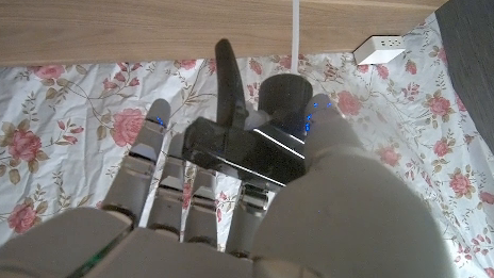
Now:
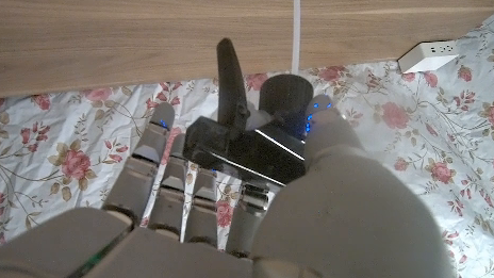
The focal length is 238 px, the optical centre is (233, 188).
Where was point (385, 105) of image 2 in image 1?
[341, 94]
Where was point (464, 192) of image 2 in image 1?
[408, 174]
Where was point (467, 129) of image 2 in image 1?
[413, 118]
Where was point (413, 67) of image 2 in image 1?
[366, 59]
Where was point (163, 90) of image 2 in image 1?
[121, 70]
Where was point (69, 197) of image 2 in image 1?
[18, 180]
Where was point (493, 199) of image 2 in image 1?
[433, 181]
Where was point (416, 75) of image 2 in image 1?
[370, 66]
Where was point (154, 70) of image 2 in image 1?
[110, 49]
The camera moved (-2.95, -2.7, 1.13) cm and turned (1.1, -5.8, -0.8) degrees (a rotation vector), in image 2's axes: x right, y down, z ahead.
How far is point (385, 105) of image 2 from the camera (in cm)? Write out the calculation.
Match in image 1: (341, 94)
Lens distortion: small, but non-square pixels can throw off triangulation
Estimated depth ≈ 64.1 cm
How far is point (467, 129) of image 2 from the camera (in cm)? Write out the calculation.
Match in image 1: (413, 118)
Lens distortion: small, but non-square pixels can throw off triangulation
Estimated depth ≈ 72.6 cm
